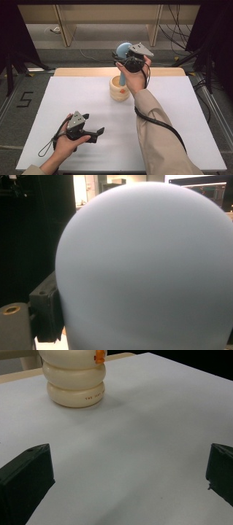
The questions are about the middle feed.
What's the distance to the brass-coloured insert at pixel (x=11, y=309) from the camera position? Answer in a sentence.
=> The distance from the camera to the brass-coloured insert at pixel (x=11, y=309) is 6.9 centimeters.
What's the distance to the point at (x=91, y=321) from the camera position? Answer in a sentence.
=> The distance from the camera to the point at (x=91, y=321) is 6.6 centimeters.
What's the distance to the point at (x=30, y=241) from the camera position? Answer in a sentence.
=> The distance from the camera to the point at (x=30, y=241) is 122.2 centimeters.
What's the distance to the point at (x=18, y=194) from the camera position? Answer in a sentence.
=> The distance from the camera to the point at (x=18, y=194) is 106.9 centimeters.
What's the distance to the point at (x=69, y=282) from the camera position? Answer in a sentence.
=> The distance from the camera to the point at (x=69, y=282) is 6.8 centimeters.
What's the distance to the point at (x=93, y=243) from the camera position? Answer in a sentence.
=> The distance from the camera to the point at (x=93, y=243) is 6.0 centimeters.
